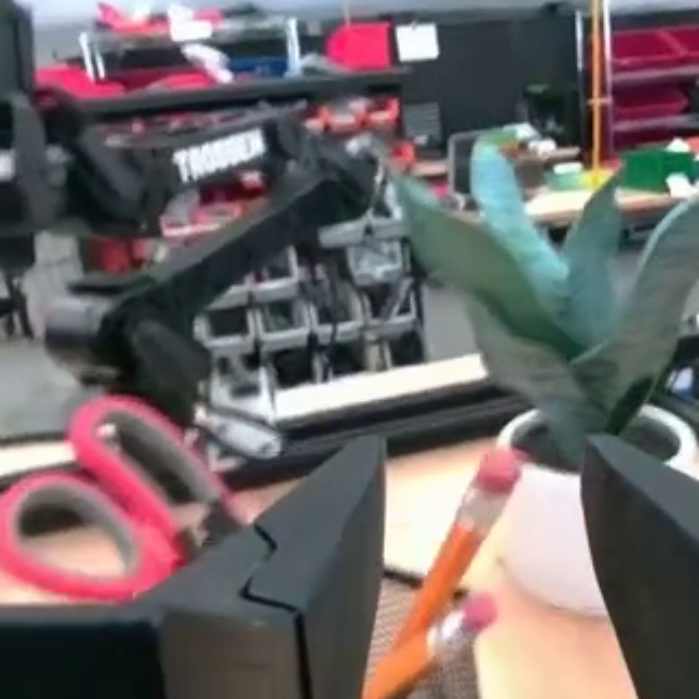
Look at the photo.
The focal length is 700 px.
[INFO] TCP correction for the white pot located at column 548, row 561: 5.5 centimeters to the right; 16.3 centimeters down
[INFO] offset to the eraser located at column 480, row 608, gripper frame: 0.4 centimeters to the right; 5.0 centimeters down; 2.5 centimeters forward
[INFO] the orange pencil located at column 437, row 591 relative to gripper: 0.4 centimeters to the left; 6.9 centimeters down; 5.3 centimeters forward
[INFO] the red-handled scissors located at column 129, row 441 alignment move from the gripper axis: 11.4 centimeters to the left; 6.7 centimeters down
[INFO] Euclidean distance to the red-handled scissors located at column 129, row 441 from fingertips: 18.5 centimeters
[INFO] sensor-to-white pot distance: 34.1 centimeters
